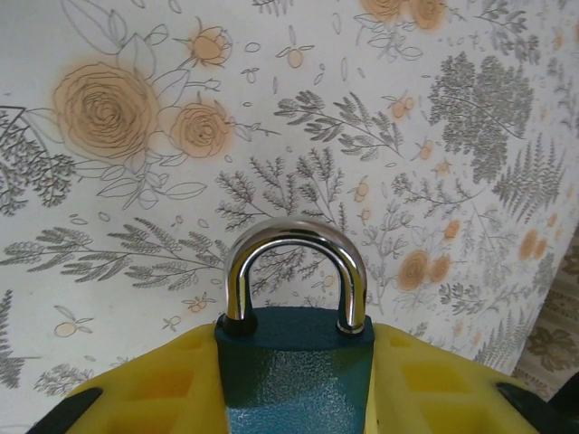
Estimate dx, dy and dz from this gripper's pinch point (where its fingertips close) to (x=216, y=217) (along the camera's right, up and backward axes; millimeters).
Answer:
(-43, 34, -99)

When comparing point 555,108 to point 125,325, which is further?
point 555,108

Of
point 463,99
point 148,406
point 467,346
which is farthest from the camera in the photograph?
point 467,346

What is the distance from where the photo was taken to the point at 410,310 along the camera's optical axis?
32.5 centimetres

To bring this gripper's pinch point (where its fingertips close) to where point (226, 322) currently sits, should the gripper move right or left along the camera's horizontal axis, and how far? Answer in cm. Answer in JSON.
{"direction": "left", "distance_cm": 1.7}

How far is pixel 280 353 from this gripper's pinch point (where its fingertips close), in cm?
2.2

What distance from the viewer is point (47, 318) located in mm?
161

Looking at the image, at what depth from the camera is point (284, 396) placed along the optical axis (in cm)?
7.5

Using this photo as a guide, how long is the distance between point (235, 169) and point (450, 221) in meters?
0.219

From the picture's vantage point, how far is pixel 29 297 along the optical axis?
154mm

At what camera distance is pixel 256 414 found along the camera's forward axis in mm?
77

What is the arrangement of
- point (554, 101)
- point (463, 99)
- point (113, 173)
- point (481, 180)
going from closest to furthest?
1. point (113, 173)
2. point (463, 99)
3. point (481, 180)
4. point (554, 101)

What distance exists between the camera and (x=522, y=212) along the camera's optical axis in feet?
1.288

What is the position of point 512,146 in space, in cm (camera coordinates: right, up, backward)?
(21.4, 6.9, -34.0)

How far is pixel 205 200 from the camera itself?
18.6cm

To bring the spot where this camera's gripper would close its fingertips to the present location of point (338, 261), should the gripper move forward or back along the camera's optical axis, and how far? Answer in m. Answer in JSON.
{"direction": "back", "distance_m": 0.021}

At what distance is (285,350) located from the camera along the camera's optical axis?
0.073m

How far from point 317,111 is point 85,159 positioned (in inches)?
4.88

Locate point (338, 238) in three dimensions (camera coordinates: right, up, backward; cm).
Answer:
(0.9, -0.4, -7.2)

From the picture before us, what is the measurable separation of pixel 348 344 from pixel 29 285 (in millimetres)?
149

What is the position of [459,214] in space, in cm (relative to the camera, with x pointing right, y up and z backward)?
(15.3, 0.3, -32.3)

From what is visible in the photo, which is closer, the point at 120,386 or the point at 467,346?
the point at 120,386

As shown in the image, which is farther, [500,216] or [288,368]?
[500,216]

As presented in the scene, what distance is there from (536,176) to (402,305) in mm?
222

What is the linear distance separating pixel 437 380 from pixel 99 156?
0.153 metres

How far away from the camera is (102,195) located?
15.8cm

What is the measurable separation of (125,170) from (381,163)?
166 mm
